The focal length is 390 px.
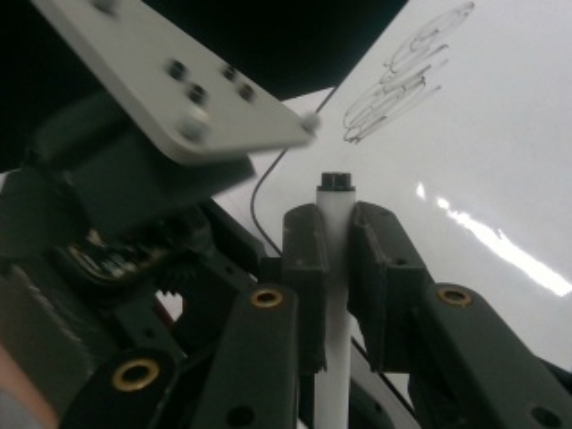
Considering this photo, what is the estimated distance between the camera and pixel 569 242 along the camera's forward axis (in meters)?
0.180

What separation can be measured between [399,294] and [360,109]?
0.763 ft

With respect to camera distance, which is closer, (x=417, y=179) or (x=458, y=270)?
(x=458, y=270)

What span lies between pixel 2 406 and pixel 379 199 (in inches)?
10.33

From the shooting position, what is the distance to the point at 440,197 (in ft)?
0.744

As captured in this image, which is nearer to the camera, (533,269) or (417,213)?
(533,269)

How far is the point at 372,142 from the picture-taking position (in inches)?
10.58

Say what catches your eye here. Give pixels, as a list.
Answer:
- white marker (335, 295)

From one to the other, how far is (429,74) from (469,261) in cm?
13.5

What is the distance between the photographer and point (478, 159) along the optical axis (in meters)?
0.221

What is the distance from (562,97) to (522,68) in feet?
0.104

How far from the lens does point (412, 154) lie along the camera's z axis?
0.248 m

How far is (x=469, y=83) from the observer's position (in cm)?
24.2

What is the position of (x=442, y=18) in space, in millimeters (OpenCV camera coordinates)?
(112, -140, 272)

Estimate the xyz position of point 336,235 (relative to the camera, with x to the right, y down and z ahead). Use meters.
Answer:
(0.013, 0.005, 0.102)

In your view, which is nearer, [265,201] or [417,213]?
[417,213]

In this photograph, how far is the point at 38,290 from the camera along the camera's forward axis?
0.118 m

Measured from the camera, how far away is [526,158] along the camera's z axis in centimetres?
20.5
